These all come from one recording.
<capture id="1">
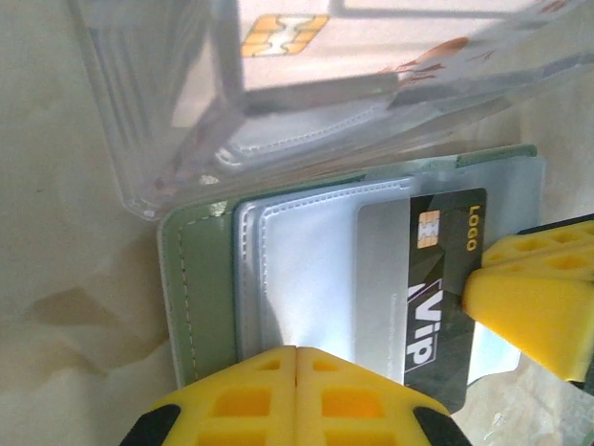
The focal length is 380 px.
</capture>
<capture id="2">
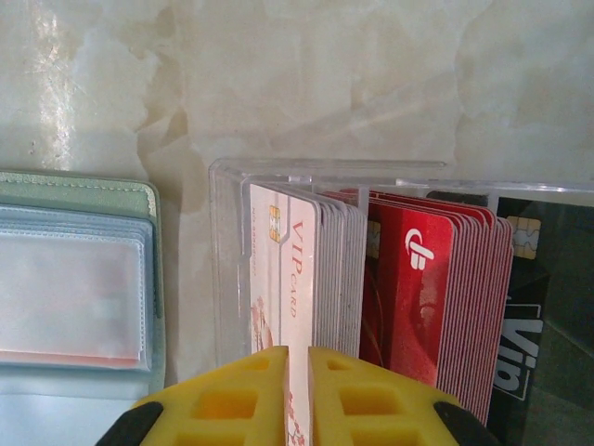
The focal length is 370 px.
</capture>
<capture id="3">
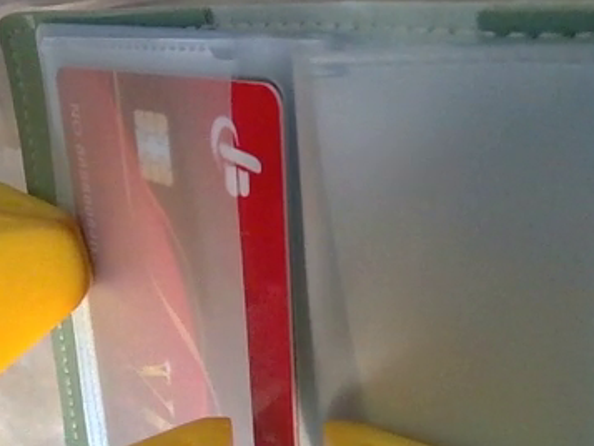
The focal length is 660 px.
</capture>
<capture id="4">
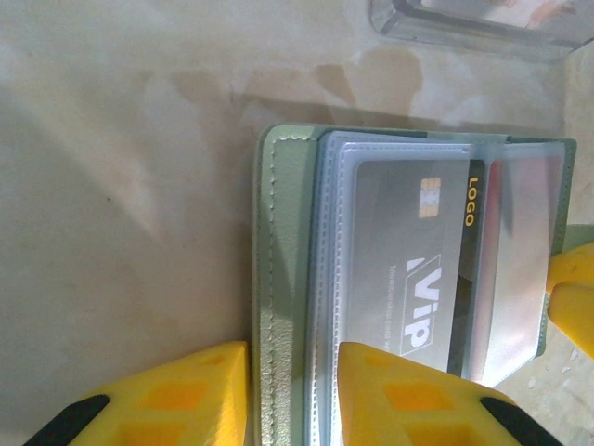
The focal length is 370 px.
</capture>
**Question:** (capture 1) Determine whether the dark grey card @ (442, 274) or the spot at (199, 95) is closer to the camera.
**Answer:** The spot at (199, 95).

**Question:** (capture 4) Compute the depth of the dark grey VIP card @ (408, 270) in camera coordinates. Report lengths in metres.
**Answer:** 0.103 m.

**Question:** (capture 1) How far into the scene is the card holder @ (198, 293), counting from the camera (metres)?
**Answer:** 0.078 m.

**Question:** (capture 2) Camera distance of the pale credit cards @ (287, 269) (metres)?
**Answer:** 0.110 m.

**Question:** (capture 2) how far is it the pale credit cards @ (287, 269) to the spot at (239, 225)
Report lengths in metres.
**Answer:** 0.045 m.

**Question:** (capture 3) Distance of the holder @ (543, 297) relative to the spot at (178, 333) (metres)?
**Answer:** 0.059 m.

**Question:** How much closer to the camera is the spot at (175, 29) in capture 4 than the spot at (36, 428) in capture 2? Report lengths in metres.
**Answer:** 0.080 m.

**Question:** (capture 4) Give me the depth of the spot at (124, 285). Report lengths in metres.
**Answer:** 0.076 m.

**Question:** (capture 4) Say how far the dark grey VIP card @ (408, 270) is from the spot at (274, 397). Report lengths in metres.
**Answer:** 0.050 m.

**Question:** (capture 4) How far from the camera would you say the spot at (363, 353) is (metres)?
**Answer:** 0.082 m.

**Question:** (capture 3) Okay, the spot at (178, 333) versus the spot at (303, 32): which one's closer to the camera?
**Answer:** The spot at (303, 32).

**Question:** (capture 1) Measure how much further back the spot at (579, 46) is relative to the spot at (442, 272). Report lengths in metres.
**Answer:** 0.059 m.

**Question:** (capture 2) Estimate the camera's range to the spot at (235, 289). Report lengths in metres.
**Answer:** 0.154 m.

